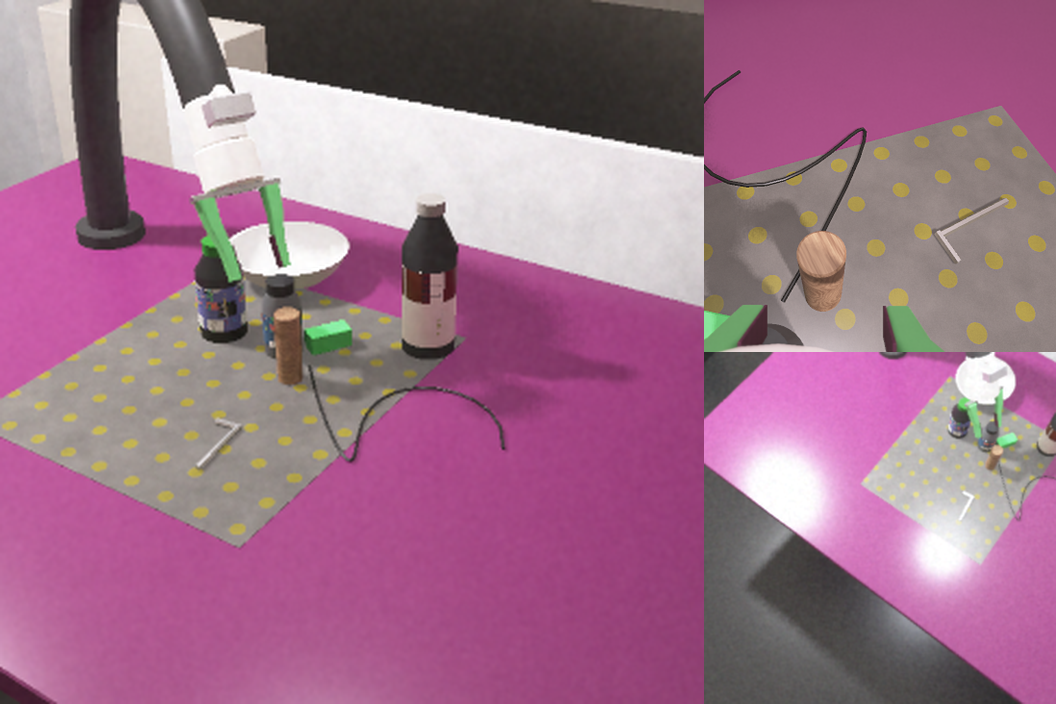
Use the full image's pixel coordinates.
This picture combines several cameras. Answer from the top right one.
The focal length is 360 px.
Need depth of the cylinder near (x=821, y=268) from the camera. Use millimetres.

about 180 millimetres

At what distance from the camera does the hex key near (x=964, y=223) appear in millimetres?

about 290 millimetres

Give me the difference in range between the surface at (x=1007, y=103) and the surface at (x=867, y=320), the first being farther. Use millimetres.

about 139 millimetres

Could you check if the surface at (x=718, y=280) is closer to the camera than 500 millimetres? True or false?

true

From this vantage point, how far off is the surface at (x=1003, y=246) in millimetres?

about 289 millimetres

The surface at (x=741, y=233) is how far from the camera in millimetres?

about 267 millimetres

